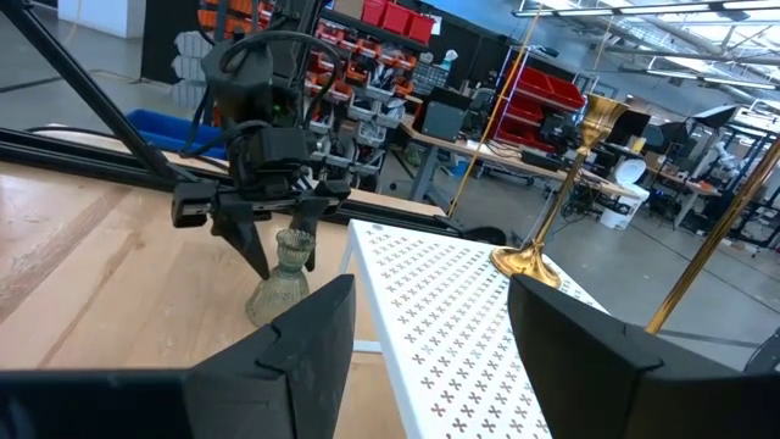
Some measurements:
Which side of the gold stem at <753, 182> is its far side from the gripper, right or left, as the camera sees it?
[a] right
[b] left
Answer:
a
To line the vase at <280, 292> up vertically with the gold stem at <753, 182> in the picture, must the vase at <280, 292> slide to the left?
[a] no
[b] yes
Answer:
a
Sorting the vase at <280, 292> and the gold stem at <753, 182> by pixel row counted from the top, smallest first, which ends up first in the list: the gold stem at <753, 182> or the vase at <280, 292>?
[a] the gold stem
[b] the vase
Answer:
a
